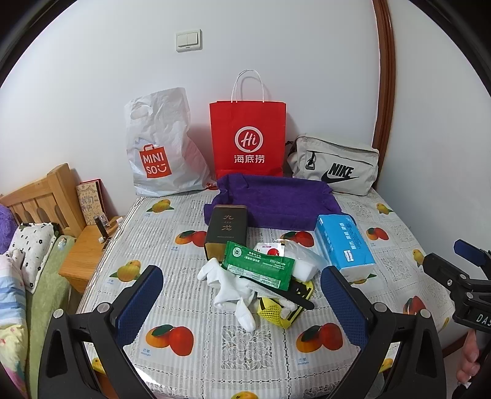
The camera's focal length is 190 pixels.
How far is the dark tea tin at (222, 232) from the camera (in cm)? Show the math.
Real size ≈ 7.9 cm
Edge pixels: (206, 231), (246, 234)
Apparent size = sqrt((246 - 206)^2 + (234 - 231)^2) = 40 px
Depth = focal length * real size / apparent size = 190 * 7.9 / 40 = 37.5 cm
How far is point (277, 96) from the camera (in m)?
0.577
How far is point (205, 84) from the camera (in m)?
0.534
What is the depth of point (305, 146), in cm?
59.2
